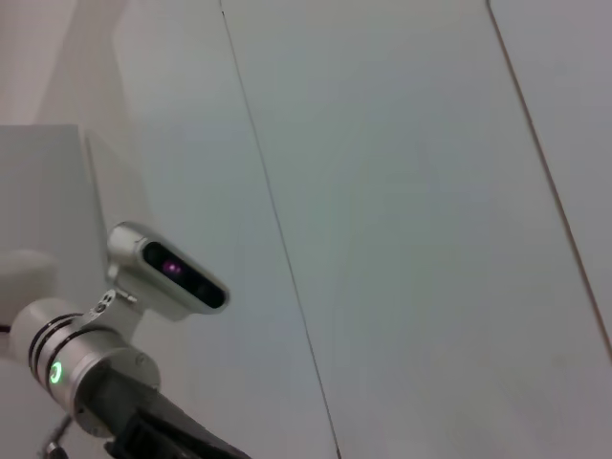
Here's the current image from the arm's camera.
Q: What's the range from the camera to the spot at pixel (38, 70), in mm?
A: 1503 mm
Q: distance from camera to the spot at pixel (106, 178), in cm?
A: 118.5 cm
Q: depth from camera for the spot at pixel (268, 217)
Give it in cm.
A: 73.6 cm
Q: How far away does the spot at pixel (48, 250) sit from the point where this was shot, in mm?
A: 1172 mm
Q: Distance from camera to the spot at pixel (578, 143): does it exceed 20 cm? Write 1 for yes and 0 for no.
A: 1
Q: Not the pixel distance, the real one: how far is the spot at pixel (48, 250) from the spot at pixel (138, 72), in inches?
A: 16.7 in
